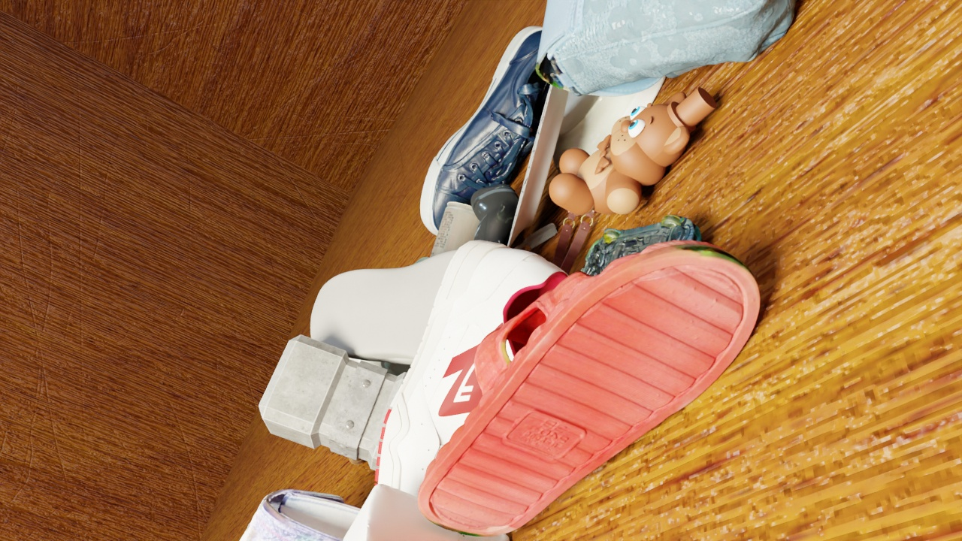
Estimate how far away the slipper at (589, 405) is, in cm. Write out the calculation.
Edge pixels: (419, 506), (746, 267)
Real size across the line of sight ≈ 23.4 cm
Apparent size = √((746 − 419)² + (506 − 267)²) = 405 px
Focal length ≈ 690 px
Distance = focal length × real size / apparent size = 690 × 23.4 / 405 = 39.9 cm
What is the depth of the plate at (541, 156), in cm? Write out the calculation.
Edge pixels: (556, 88), (513, 242)
Real size across the line of sight ≈ 15.0 cm
Apparent size = √((556 − 513)² + (242 − 88)²) = 160 px
Distance = focal length × real size / apparent size = 690 × 15.0 / 160 = 64.7 cm
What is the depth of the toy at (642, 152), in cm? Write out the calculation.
Edge pixels: (551, 200), (715, 102)
Real size across the line of sight ≈ 14.3 cm
Apparent size = √((715 − 551)² + (200 − 102)²) = 191 px
Distance = focal length × real size / apparent size = 690 × 14.3 / 191 = 51.7 cm
